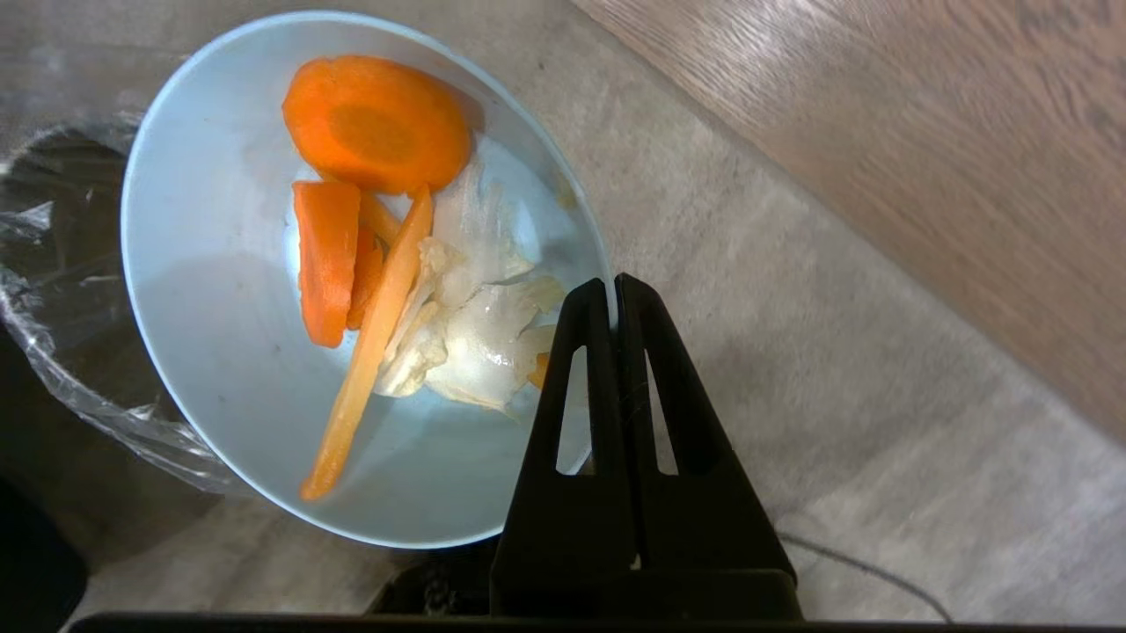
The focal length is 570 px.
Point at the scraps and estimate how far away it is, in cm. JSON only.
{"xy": [377, 123], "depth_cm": 12.9}
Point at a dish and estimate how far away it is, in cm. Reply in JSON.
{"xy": [212, 291], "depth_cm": 14.7}
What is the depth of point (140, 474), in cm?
78.2
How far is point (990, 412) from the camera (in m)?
0.672
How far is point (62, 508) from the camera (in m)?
0.809
